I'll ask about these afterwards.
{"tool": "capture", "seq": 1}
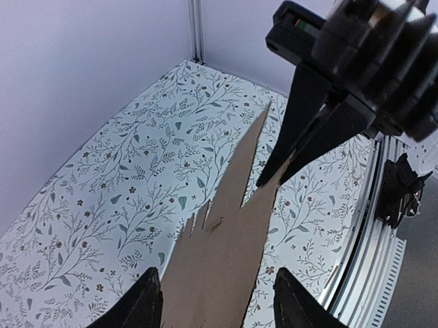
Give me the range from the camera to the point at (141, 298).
Around 2.6 inches.
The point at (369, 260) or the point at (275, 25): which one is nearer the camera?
The point at (275, 25).
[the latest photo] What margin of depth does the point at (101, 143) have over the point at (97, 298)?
Around 8.7 inches.
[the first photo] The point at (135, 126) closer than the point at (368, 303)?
No.
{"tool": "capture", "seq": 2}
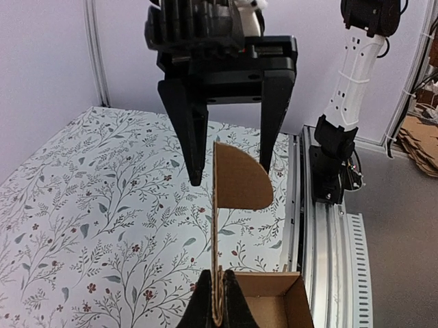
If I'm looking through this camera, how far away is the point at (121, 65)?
Around 28.6 inches.
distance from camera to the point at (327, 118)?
Around 16.7 inches.
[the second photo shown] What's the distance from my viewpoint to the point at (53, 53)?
Around 21.4 inches.
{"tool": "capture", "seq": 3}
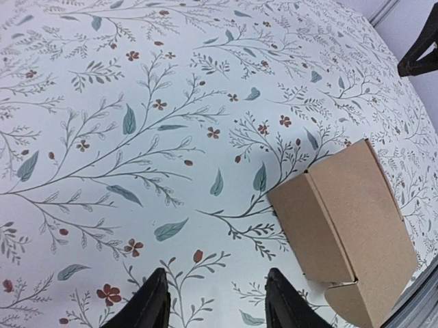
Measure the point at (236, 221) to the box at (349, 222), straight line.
Around 3.9 inches.
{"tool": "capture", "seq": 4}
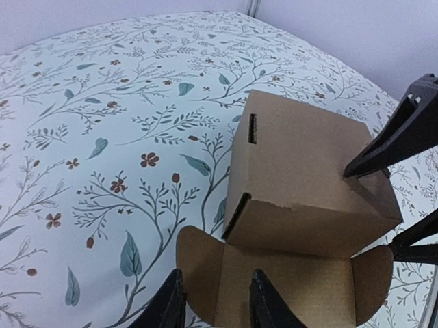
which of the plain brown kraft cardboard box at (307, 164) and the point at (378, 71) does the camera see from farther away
The point at (378, 71).
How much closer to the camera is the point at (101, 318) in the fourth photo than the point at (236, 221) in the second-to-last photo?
4.0 inches.
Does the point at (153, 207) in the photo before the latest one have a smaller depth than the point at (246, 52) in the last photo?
Yes.
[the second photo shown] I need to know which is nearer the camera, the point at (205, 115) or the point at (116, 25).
The point at (205, 115).
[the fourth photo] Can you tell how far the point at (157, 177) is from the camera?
Around 7.1 inches.
